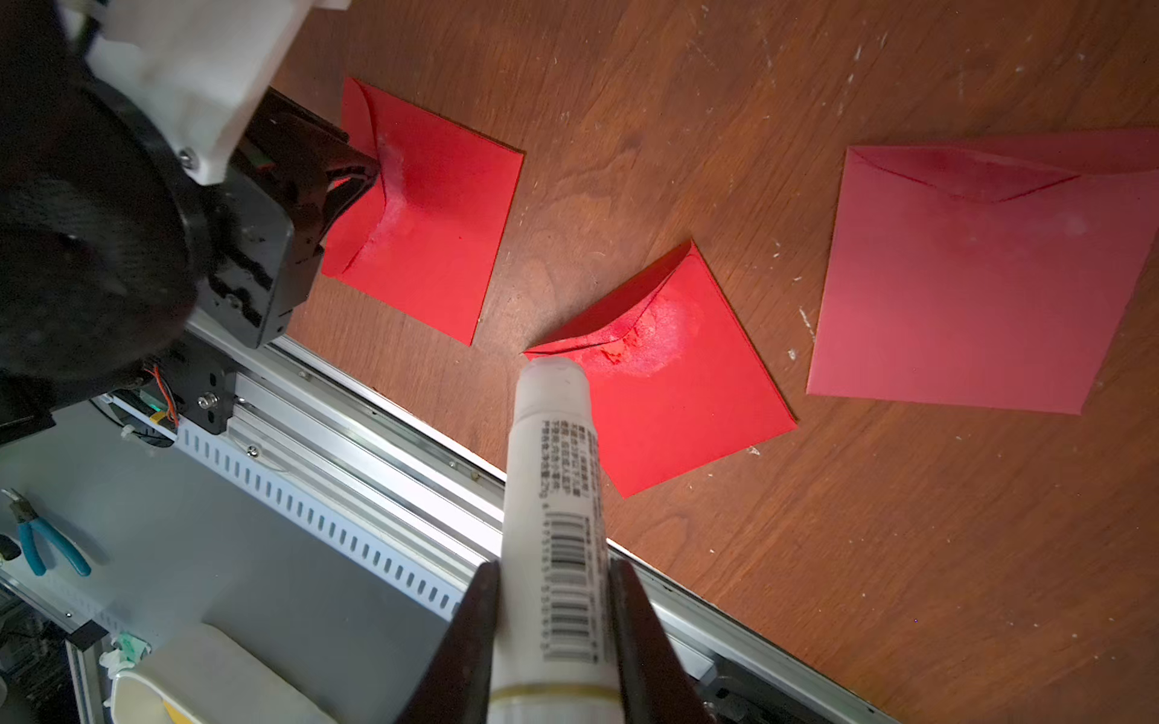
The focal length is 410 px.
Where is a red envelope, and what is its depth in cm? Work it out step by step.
Pixel: (686, 398)
Edges: (607, 296), (715, 460)
Apparent span = √((715 − 607)² + (460 − 296)²) = 196 px
Actual span ≈ 10.8 cm
Distance from the camera = focal length × actual span ÷ apparent span = 410 × 10.8 ÷ 196 = 22.6 cm
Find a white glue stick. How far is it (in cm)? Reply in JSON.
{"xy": [553, 662], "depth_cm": 6.8}
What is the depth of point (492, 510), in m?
0.290
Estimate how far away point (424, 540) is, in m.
0.314
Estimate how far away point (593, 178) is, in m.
0.203
